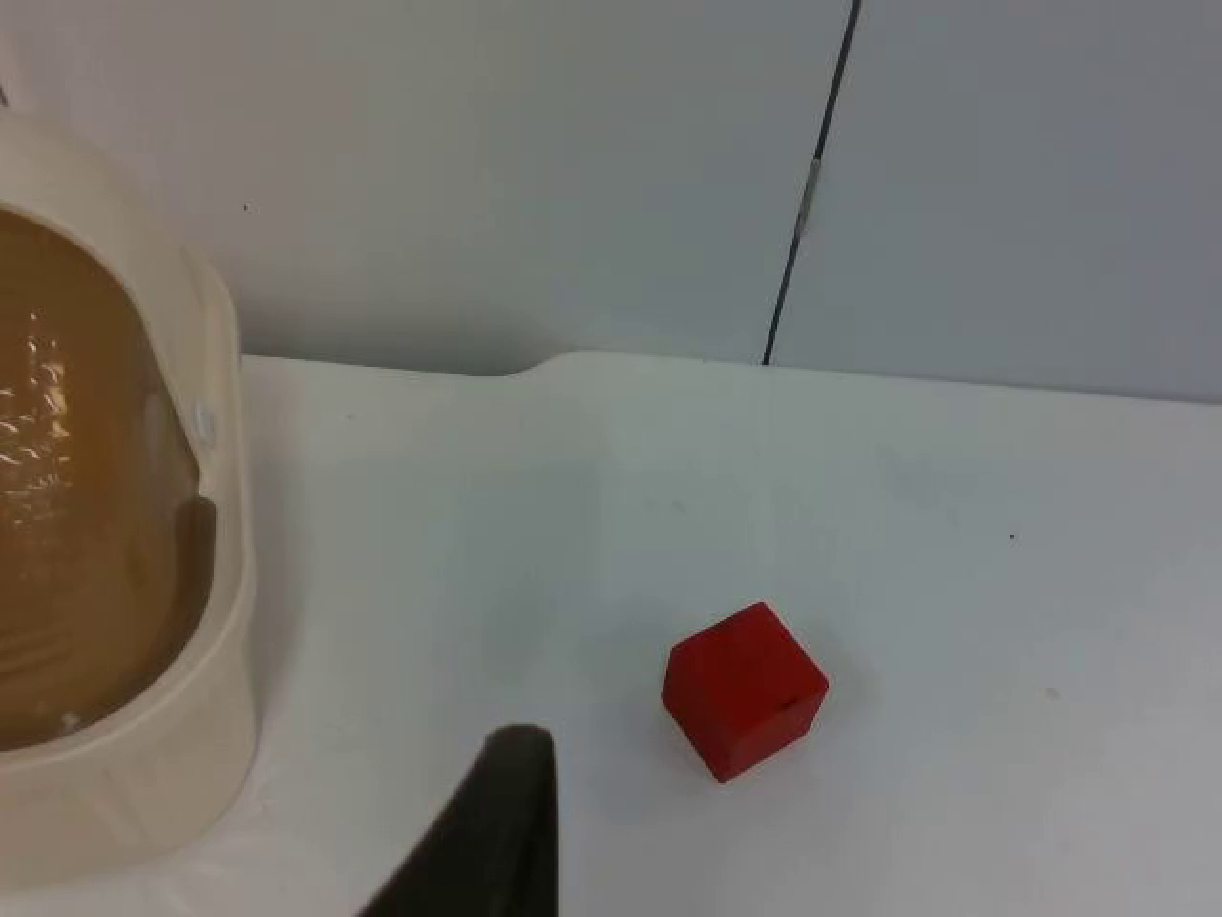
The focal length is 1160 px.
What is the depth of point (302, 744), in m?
0.525
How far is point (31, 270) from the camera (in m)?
0.362
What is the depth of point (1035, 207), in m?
0.596
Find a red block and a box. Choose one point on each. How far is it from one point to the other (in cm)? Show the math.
Red block: at (743, 686), depth: about 49.9 cm
Box: at (184, 725), depth: about 41.4 cm
Gap across the image: about 20.8 cm
Depth gap = 49.9 - 41.4 = 8.5 cm
Straight-line distance = sqrt(gap across the image^2 + depth gap^2) = sqrt(20.8^2 + 8.5^2) = 22.5 cm
